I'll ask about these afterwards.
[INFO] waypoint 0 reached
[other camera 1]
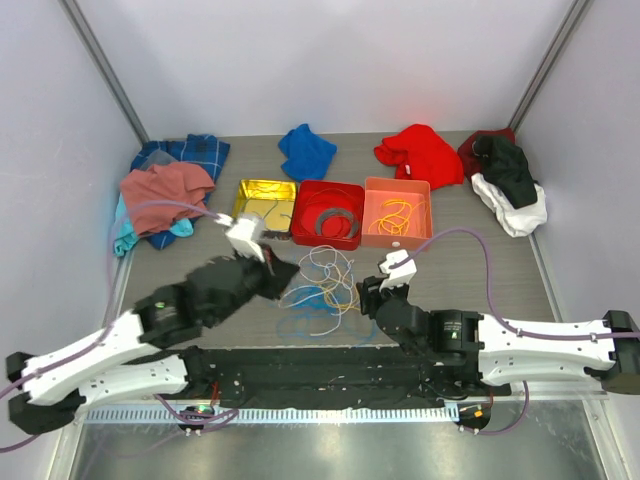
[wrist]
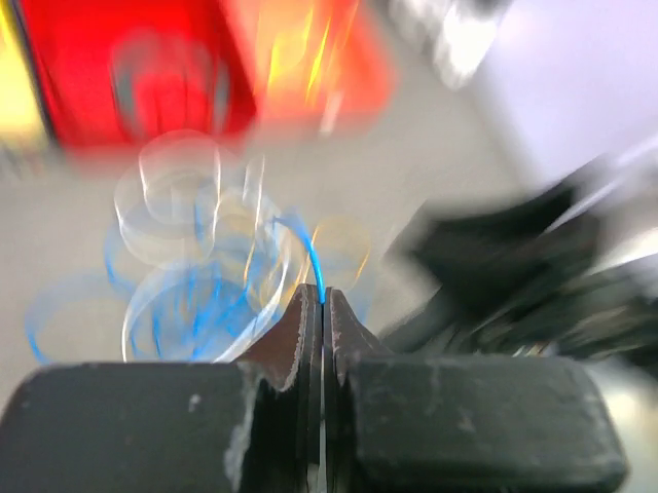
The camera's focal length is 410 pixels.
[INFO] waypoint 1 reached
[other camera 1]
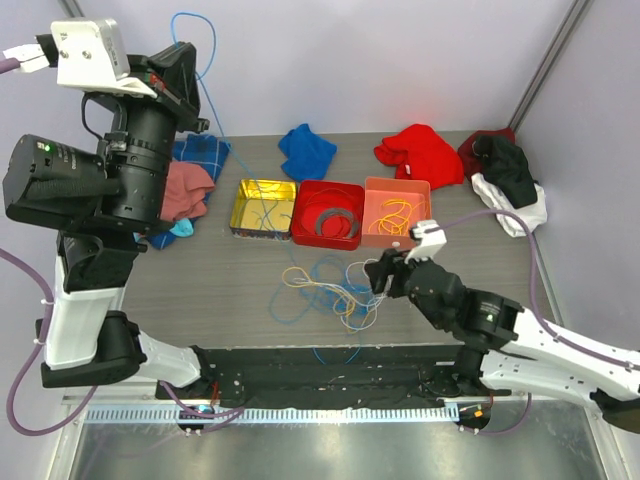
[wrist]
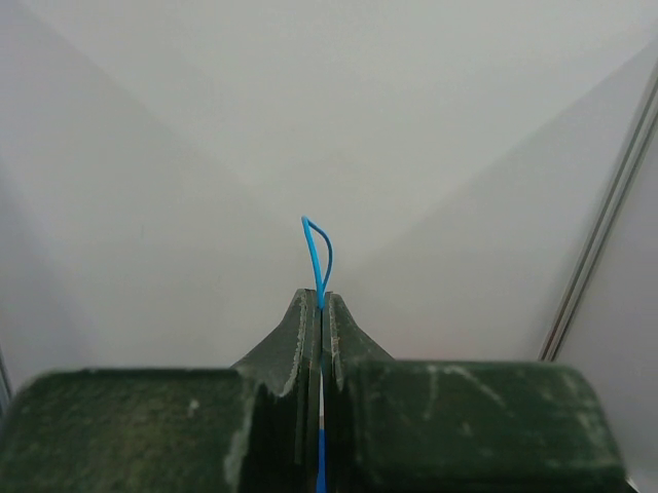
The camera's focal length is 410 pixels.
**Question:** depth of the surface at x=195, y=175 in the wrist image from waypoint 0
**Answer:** 41.7 cm

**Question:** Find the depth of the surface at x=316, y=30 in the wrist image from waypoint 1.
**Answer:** 61.5 cm

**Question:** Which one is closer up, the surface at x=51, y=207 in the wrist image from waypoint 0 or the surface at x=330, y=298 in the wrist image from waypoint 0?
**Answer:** The surface at x=330, y=298 in the wrist image from waypoint 0

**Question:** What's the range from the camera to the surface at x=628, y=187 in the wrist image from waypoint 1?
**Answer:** 83.1 cm

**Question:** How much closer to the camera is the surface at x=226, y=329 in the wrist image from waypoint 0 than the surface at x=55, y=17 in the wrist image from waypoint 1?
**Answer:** 15.5 cm

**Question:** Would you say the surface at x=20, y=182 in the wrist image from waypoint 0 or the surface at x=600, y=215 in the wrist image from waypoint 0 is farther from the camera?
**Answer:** The surface at x=20, y=182 in the wrist image from waypoint 0

